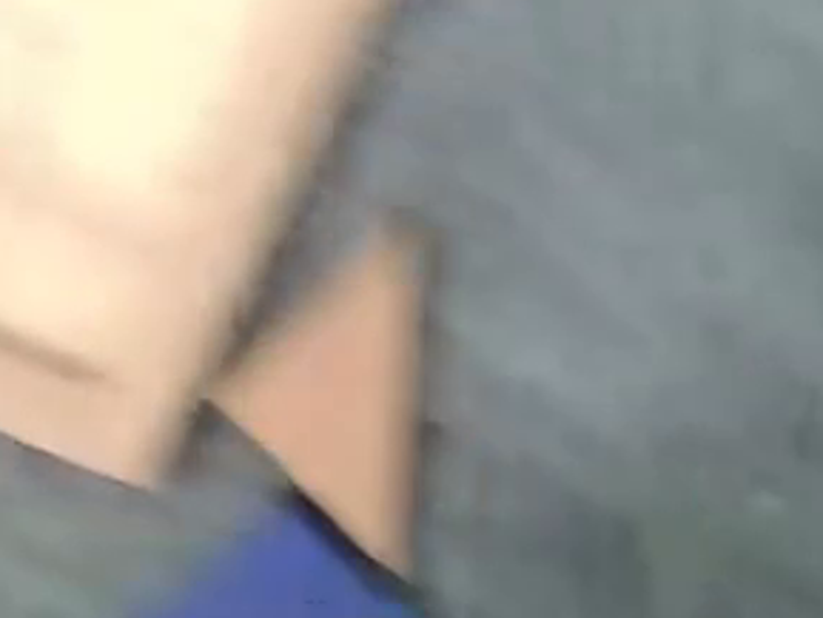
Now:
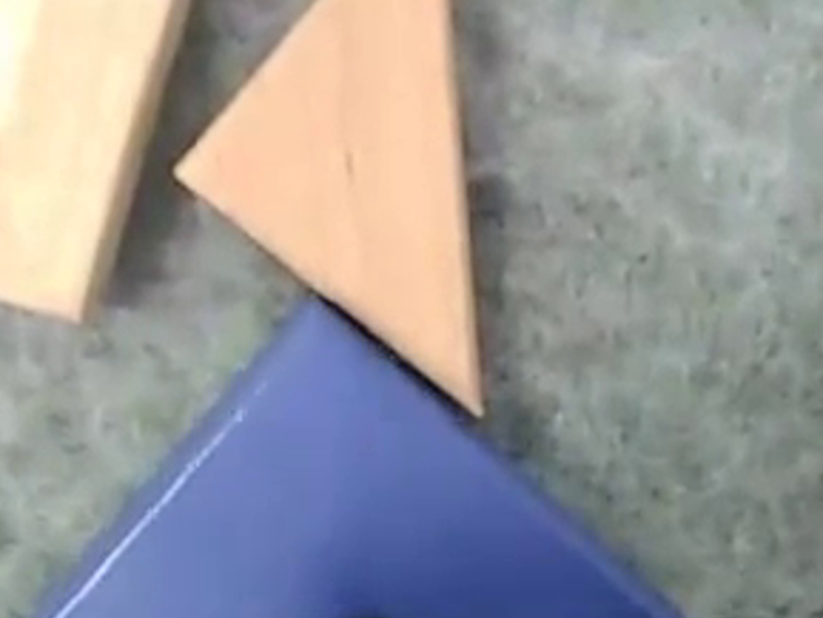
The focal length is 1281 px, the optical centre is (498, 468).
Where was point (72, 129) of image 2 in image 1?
[159, 367]
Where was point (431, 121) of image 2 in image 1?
[398, 385]
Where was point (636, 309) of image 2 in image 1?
[522, 515]
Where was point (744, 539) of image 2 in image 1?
out of view
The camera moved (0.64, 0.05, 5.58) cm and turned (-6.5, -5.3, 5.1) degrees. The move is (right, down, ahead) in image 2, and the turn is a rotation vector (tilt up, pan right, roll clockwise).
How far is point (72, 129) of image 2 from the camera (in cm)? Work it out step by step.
Same point in image 1: (159, 367)
Lens distortion: small
Corrected for the turn = (159, 367) rotated by (6.5, 5.3, -5.1) degrees = (265, 248)
Shift in x = 265 − 72 = 193 px
Pixels from centre = 265 − 498 = -233 px
Depth = (focal length × move right − pixels from centre × move ahead) ÷ shift = (1281 × 0.64 − (-233) × 5.58) ÷ 193 = (819.84 − (-1300.14)) ÷ 193 = 2119.98 ÷ 193 = 11.0 cm
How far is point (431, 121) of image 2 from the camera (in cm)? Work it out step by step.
Same point in image 1: (398, 385)
Lens distortion: small
Corrected for the turn = (398, 385) rotated by (6.5, 5.3, -5.1) degrees = (503, 242)
Shift in y = 242 − 121 = 121 px
Pixels from centre = 242 − 468 = -226 px
Depth = (focal length × move down − pixels from centre × move ahead) ÷ shift = (1281 × 0.05 − (-226) × 5.58) ÷ 121 = (64.05 − (-1261.08)) ÷ 121 = 1325.13 ÷ 121 = 11.0 cm
